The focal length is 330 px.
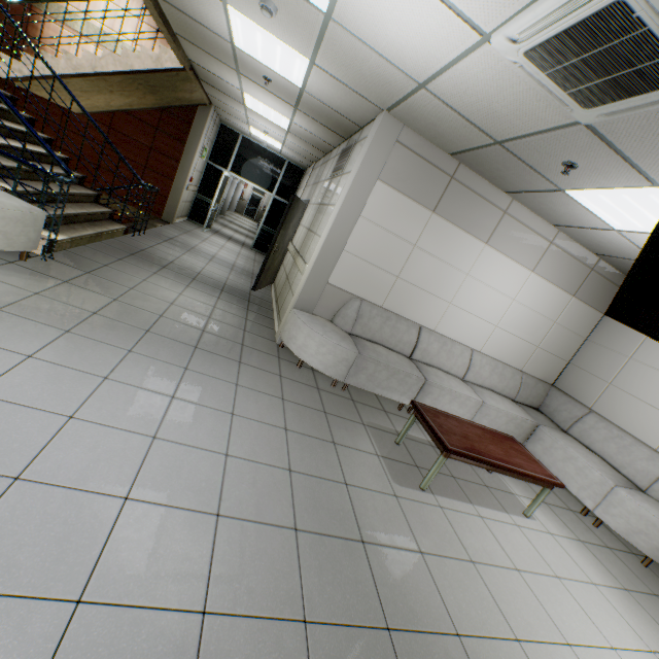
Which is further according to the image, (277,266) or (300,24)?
(277,266)

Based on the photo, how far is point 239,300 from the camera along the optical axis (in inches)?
230

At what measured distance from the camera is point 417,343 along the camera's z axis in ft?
16.4

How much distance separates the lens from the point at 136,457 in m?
2.03

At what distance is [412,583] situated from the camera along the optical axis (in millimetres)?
2123

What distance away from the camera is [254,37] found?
3.80m

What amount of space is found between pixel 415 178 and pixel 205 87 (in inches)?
227

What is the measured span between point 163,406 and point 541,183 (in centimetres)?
456

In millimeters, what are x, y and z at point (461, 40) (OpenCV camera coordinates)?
(930, -2030, 2316)

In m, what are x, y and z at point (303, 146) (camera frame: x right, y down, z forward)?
(-0.65, -4.50, 8.12)

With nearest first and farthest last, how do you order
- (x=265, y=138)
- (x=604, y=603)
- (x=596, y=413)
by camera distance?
1. (x=604, y=603)
2. (x=596, y=413)
3. (x=265, y=138)

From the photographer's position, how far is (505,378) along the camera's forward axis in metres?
5.58

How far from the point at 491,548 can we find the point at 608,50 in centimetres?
354

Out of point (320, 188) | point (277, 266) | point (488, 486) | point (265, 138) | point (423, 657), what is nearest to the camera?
point (423, 657)

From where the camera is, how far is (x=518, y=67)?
223cm

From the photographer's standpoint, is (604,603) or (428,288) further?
(428,288)

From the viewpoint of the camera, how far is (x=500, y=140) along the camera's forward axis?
11.0 feet

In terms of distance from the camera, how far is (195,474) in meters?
2.11

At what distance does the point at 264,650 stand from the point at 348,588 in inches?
23.6

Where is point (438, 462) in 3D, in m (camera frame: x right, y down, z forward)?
(1.00, 1.23, 3.04)

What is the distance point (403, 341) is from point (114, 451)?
382 centimetres

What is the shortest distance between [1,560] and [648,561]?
5.80 metres
